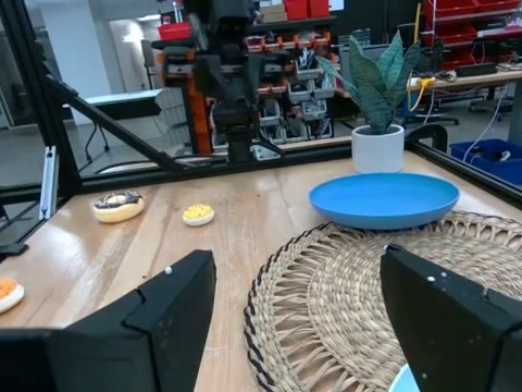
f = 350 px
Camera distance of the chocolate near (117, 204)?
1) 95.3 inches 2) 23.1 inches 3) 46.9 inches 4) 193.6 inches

2)

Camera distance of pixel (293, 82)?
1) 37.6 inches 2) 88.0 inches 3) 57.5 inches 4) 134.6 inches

2)

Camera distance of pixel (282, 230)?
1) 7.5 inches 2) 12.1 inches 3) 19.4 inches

3)

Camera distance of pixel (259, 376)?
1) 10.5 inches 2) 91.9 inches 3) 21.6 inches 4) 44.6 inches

1)

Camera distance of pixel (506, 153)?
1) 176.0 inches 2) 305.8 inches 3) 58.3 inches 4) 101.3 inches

4)

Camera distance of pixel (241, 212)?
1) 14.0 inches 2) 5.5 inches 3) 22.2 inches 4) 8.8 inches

3)

